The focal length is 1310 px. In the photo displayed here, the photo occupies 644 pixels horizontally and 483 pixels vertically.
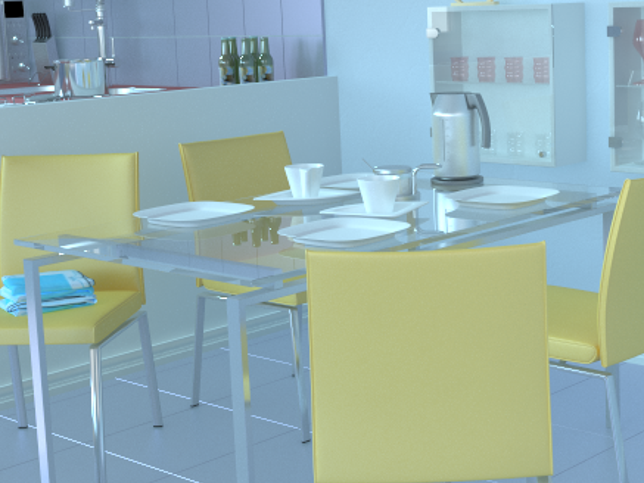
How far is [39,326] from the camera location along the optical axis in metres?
2.72

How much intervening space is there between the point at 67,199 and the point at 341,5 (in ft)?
4.62

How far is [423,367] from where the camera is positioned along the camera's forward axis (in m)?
1.91

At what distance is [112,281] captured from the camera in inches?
128

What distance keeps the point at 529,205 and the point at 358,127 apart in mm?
1559

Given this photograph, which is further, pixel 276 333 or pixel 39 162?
pixel 276 333

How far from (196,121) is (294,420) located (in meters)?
1.06

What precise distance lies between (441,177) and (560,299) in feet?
1.67

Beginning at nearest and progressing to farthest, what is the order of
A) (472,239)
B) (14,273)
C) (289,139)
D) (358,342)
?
(358,342)
(472,239)
(14,273)
(289,139)

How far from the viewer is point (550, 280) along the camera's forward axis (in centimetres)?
385

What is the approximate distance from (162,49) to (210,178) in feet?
5.48

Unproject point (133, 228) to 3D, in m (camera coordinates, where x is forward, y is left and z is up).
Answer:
(2.78, 0.39, 0.03)

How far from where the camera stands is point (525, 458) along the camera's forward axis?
6.39ft

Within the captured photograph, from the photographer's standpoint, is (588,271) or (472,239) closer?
(472,239)

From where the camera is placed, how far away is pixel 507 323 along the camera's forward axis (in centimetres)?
189

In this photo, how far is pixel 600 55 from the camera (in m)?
3.59

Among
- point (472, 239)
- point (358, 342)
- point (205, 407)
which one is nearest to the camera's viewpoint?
point (358, 342)

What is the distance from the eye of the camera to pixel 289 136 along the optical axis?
422 centimetres

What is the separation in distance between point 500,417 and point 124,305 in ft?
4.44

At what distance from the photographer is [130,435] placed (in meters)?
3.32

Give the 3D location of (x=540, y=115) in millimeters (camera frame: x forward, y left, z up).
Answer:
(3582, -605, 350)

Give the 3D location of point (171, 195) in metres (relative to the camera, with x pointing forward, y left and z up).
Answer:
(3.92, 0.44, 0.14)

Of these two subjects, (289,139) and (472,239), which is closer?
(472,239)
